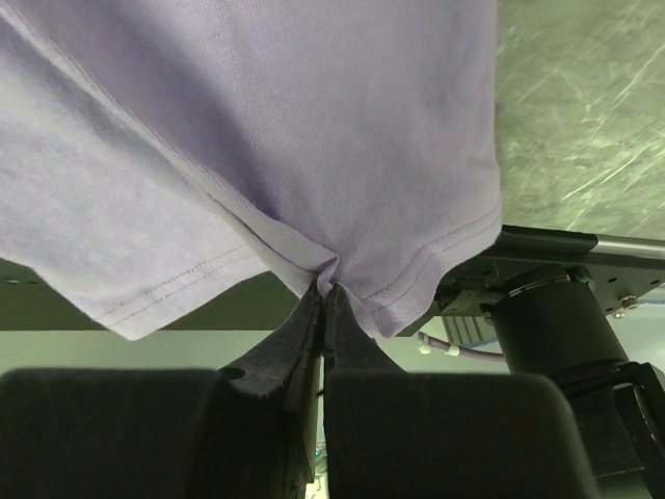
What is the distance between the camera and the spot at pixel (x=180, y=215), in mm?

Approximately 173 millimeters

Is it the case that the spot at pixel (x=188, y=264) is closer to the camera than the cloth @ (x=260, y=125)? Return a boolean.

False

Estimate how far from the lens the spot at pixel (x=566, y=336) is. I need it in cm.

Approximately 21.9 centimeters

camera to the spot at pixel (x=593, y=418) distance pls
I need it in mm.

Approximately 180 millimeters

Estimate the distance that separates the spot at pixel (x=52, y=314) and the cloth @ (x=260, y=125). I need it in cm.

Approximately 17.3 centimeters

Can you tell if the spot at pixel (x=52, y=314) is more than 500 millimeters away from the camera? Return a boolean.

False

